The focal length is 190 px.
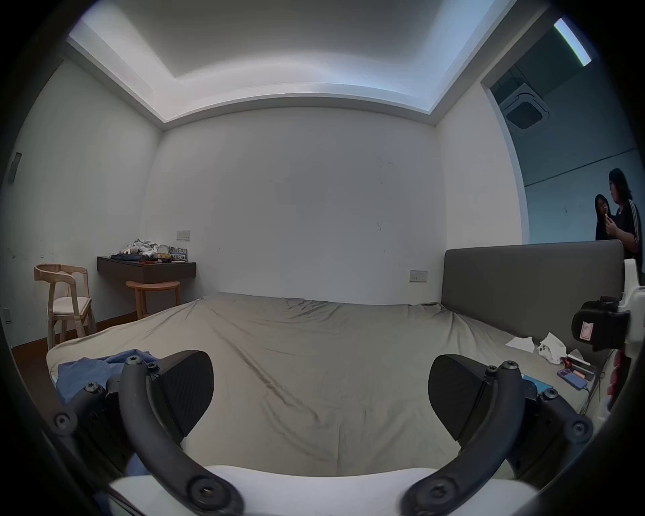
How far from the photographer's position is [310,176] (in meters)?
1.50

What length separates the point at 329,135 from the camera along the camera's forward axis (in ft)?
4.93

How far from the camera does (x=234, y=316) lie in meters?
0.97

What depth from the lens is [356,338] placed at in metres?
0.83

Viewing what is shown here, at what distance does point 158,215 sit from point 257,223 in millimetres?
1180

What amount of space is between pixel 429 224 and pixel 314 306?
1212 mm

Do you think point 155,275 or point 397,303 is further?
point 397,303

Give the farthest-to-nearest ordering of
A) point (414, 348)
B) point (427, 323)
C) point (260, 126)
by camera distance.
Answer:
point (260, 126) > point (427, 323) > point (414, 348)

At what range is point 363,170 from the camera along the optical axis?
151.1 cm

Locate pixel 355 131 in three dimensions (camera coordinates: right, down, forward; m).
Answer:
(0.303, -1.182, 1.507)

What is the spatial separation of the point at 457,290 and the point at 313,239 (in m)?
1.23

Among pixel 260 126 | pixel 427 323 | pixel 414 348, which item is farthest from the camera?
pixel 260 126

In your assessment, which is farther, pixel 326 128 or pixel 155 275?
pixel 326 128

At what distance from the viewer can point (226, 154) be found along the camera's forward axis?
148.4 cm

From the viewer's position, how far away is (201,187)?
1481 mm

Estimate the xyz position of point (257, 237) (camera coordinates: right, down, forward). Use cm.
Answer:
(-53.7, -17.4, 149.9)

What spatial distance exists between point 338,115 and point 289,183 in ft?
2.82

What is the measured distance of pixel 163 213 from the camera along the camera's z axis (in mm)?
1471

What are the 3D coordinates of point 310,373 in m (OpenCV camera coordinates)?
(-0.037, 0.357, 0.529)

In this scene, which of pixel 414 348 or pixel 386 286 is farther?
pixel 386 286

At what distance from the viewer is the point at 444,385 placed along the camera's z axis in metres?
0.07

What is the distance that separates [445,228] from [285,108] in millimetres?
1933

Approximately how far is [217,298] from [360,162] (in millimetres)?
1598
